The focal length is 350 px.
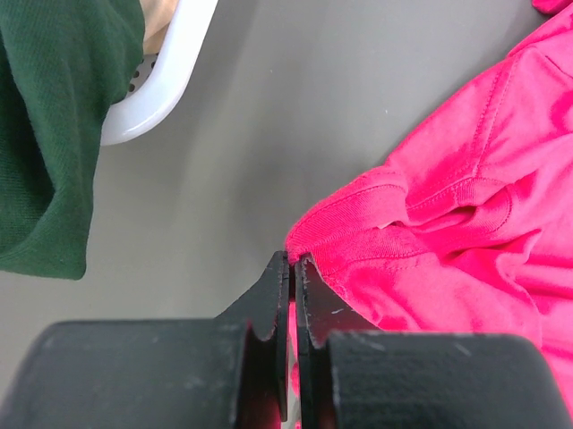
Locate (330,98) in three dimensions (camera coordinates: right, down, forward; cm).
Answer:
(2.7, -8.0, 23.9)

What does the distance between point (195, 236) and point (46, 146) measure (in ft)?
0.47

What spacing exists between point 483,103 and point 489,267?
109 mm

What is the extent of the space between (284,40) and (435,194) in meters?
0.14

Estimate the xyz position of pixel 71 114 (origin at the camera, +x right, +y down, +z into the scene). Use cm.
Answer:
(-6.3, -2.9, 9.9)

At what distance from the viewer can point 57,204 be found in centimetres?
9.4

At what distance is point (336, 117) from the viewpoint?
239 millimetres

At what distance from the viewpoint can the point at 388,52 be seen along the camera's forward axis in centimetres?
24.2

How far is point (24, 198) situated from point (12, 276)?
0.575 ft

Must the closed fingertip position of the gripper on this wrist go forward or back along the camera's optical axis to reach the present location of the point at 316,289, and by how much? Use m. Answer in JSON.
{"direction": "back", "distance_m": 0.049}

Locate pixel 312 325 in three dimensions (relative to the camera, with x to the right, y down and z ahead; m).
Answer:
(0.005, 0.023, 0.073)

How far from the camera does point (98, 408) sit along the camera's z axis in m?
0.03

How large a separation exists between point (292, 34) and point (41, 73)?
0.18m

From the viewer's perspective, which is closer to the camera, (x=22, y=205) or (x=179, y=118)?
(x=22, y=205)

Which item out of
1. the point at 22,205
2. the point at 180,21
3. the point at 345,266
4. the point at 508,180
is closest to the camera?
the point at 22,205

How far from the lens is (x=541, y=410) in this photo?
29 mm

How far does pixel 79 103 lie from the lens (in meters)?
0.11

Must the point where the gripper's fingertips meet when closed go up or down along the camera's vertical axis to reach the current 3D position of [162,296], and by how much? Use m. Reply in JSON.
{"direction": "down", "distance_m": 0.035}

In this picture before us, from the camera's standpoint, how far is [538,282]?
237 mm

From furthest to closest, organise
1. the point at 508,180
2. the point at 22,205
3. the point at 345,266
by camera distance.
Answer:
the point at 508,180, the point at 345,266, the point at 22,205

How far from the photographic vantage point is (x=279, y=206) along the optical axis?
0.24 m

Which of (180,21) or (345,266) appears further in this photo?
(345,266)

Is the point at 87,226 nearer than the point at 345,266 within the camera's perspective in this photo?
Yes

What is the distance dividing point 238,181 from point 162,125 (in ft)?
0.21

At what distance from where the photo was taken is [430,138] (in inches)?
9.16

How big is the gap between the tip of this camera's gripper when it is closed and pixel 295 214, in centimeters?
9.0

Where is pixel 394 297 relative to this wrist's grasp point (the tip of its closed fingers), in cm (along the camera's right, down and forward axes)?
(5.7, 2.7, 4.8)
